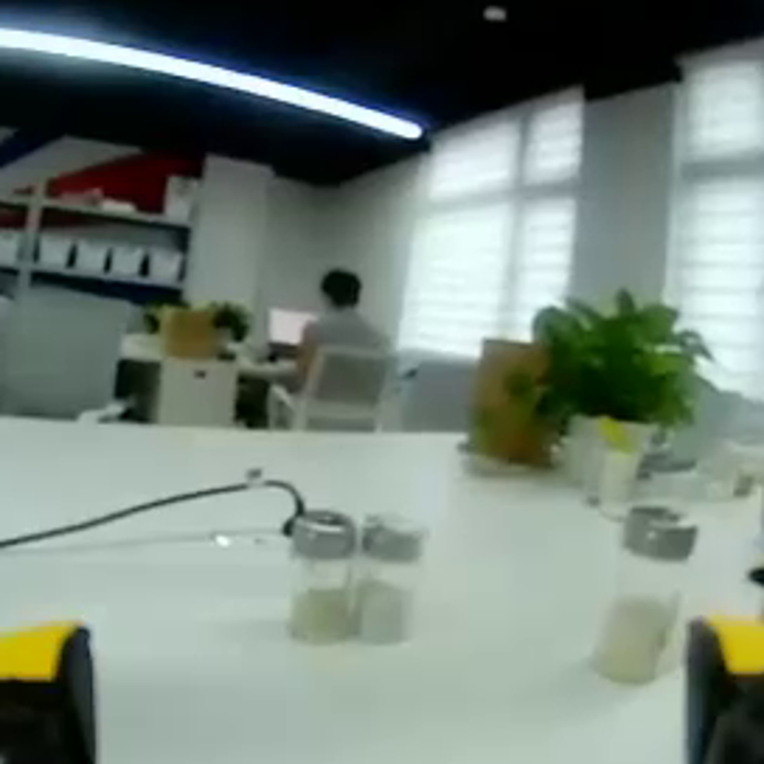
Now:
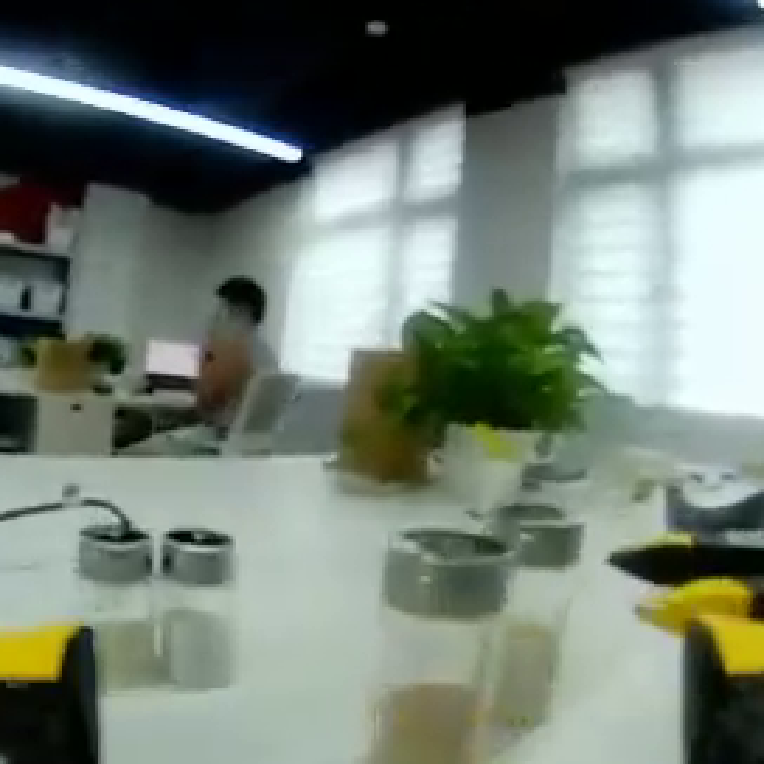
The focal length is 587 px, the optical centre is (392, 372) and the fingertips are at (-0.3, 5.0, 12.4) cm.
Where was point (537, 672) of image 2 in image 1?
[651, 642]
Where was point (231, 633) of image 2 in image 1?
[406, 600]
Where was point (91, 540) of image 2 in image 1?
[307, 523]
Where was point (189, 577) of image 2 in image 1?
[383, 554]
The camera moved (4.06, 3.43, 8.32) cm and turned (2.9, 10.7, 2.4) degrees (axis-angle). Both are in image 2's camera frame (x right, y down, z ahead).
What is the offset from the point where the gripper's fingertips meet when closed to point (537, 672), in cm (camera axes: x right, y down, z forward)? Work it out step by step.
Match in image 1: (651, 642)
Lens distortion: too large to triangulate
Depth by eye ≈ 28.5 cm
Right of the camera ≈ 8.0 cm
Down from the camera ≈ 16.5 cm
From the fingertips = (right, down, depth) − fingertips = (8.0, 16.5, 28.5) − (-0.3, 5.0, 12.4) = (8.3, 11.5, 16.1) cm
Is that point where the fingertips would close? no
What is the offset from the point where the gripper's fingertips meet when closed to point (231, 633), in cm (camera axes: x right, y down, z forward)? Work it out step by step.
Match in image 1: (406, 600)
Lens distortion: too large to triangulate
Depth by eye ≈ 31.3 cm
Right of the camera ≈ -9.5 cm
Down from the camera ≈ 15.4 cm
From the fingertips = (right, down, depth) − fingertips = (-9.5, 15.4, 31.3) − (-0.3, 5.0, 12.4) = (-9.2, 10.4, 18.9) cm
Is that point where the fingertips would close? no
